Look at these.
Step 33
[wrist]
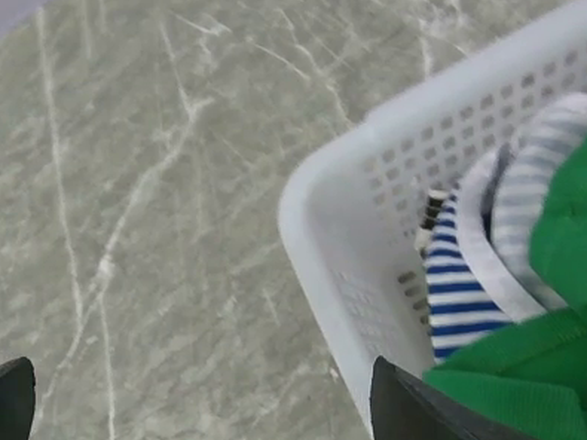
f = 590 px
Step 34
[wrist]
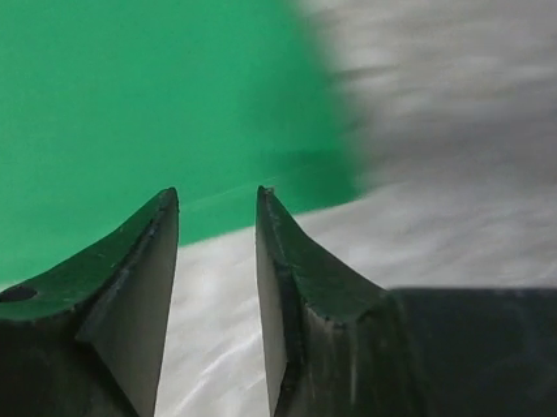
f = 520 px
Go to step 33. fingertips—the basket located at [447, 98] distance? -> Roughly 0.199 metres
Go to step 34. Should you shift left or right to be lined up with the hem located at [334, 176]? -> Right
